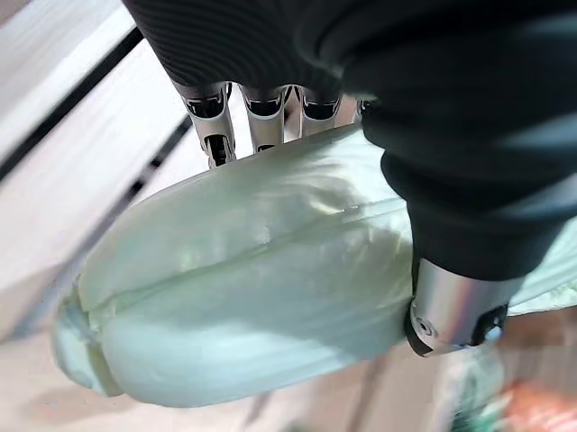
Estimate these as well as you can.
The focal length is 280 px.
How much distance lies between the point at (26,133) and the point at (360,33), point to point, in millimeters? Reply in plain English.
The direct distance between the point at (26,133) and the point at (360,33) works out to 315 mm.
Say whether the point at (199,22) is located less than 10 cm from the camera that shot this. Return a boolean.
true
